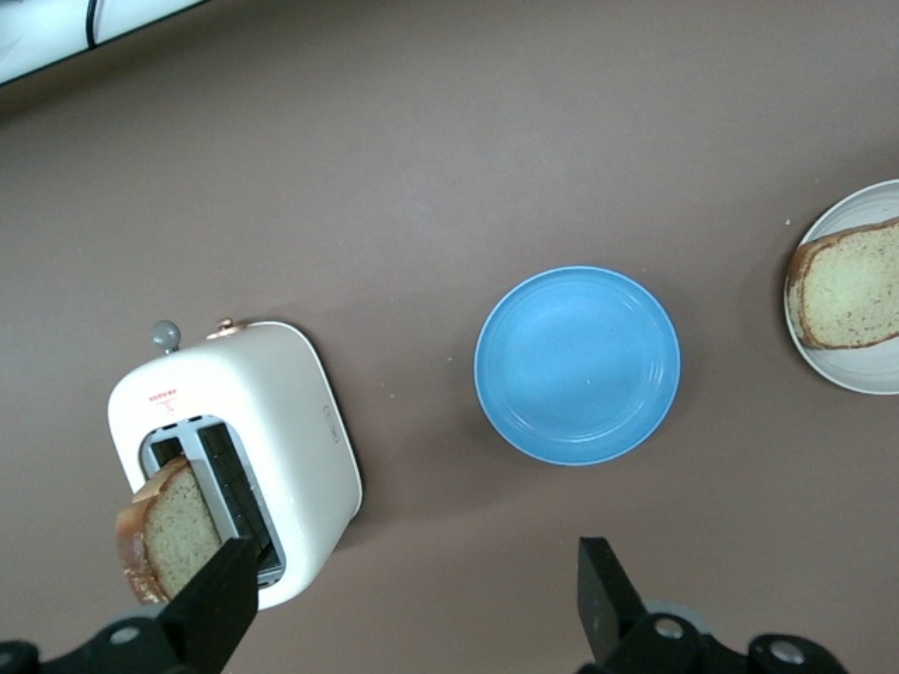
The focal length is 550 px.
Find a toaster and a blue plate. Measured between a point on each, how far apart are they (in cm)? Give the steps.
Toaster: at (242, 400), depth ≈ 41.9 cm
Blue plate: at (576, 354), depth ≈ 54.6 cm
Gap in the image plane ≈ 28.8 cm
Depth gap = 54.6 - 41.9 = 12.7 cm
Distance = √(gap in the image plane² + depth gap²) = √(28.8² + 12.7²) = 31.5 cm
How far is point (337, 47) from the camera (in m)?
0.52
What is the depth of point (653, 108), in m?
0.51
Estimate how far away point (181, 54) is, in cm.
53.3
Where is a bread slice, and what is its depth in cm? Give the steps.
Location: (844, 273)
Edge pixels: (842, 232), (842, 348)
Size in the image = 348 - 232 = 116 px
Real size ≈ 10.6 cm
Depth = focal length × real size / size in the image = 550 × 10.6 / 116 = 50.3 cm
